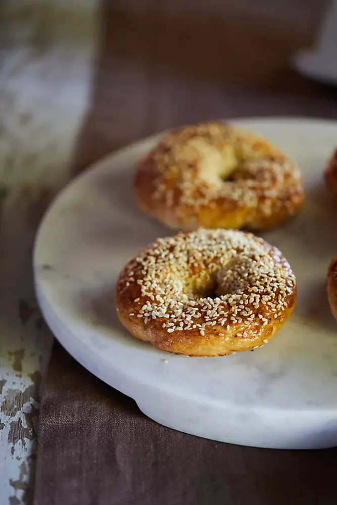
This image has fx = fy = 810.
<question>Is the sesame seed bagel @ (206, 293) in front of the spot at (41, 179), as seen from the camera?</question>
<answer>yes</answer>
<question>How far does the spot at (34, 337) lie from the point of view of this shot in inches?</question>
<answer>17.2</answer>
<question>What's the depth of the spot at (301, 412) in this frame in inches?</question>
<answer>14.5</answer>
<question>What is the distance between the camera and the spot at (58, 314) in inches?</question>
<answer>16.3</answer>
